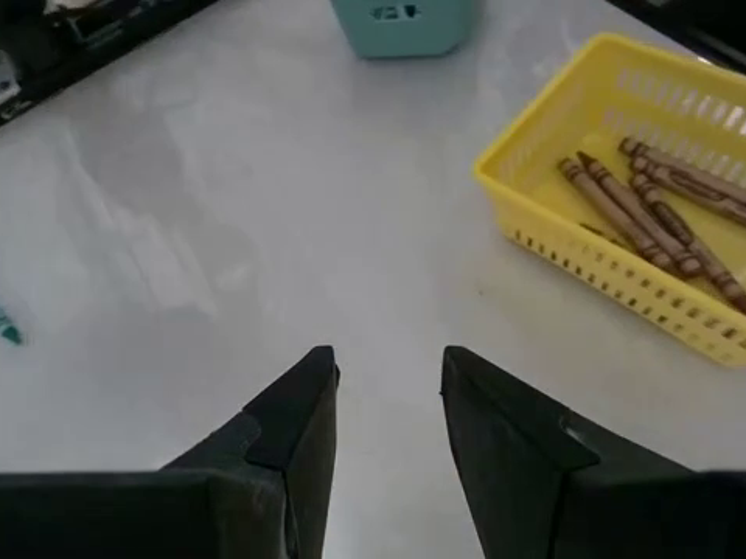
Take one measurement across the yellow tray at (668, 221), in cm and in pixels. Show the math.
Real size ~ 11.9 cm
Edges: (638, 313), (720, 69)
Size in the image = sqrt((720 - 638)**2 + (313 - 69)**2) = 257 px
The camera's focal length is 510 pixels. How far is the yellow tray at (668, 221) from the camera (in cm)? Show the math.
Depth = focal length * real size / size in the image = 510 * 11.9 / 257 = 23.6 cm
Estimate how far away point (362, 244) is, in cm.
30.2
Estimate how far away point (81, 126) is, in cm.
41.9
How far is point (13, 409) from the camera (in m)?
0.297
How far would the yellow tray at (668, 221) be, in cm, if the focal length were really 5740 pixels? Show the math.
Depth = focal length * real size / size in the image = 5740 * 11.9 / 257 = 265.8 cm
